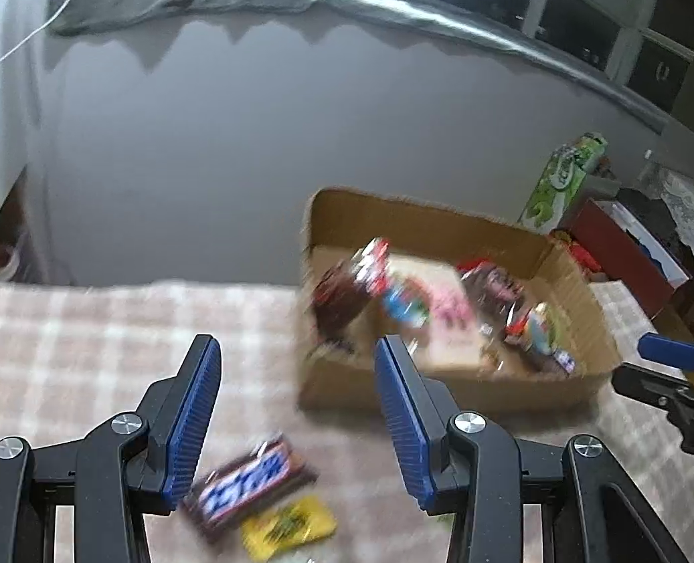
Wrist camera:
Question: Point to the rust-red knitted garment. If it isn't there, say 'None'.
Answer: None

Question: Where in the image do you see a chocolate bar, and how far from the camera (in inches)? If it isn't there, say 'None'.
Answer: (x=249, y=483), 8 inches

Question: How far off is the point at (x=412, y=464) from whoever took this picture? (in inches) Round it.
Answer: 3 inches

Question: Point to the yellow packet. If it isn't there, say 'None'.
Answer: (x=286, y=526)

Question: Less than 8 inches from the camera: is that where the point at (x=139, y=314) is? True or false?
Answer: false

